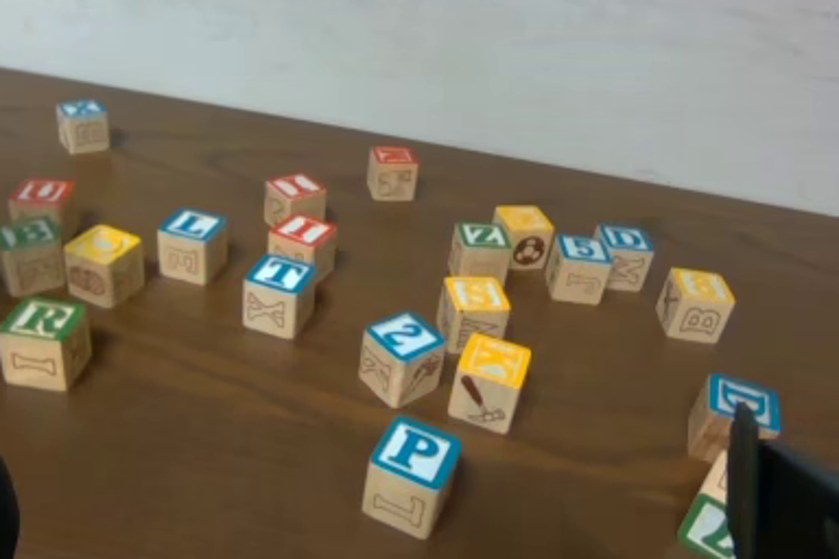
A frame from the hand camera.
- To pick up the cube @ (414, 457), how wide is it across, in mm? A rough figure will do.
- 32 millimetres
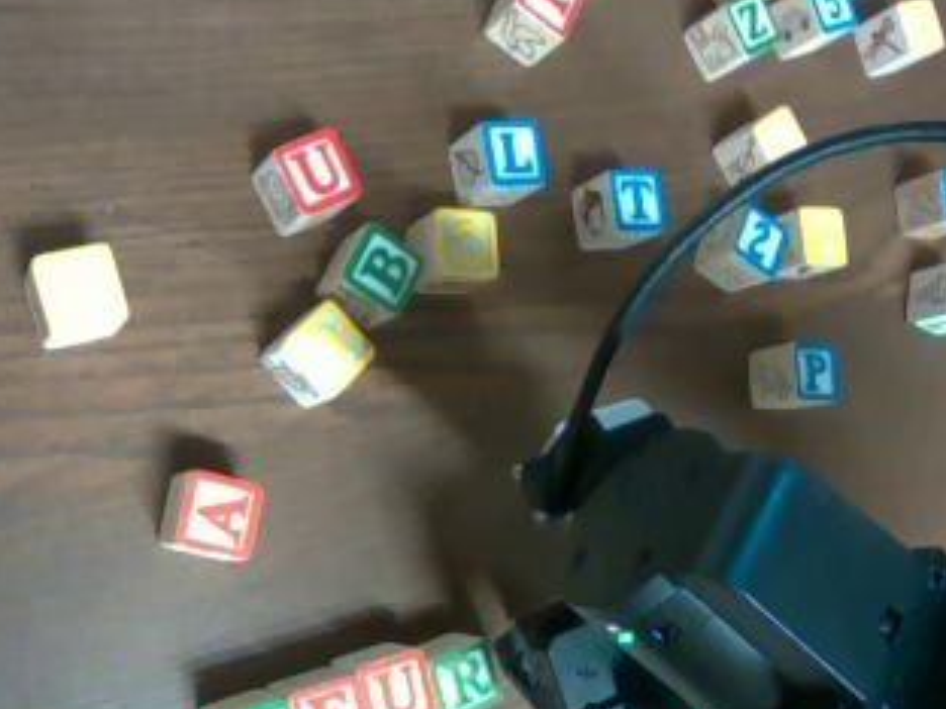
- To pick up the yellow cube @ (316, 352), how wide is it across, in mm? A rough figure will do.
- 38 millimetres
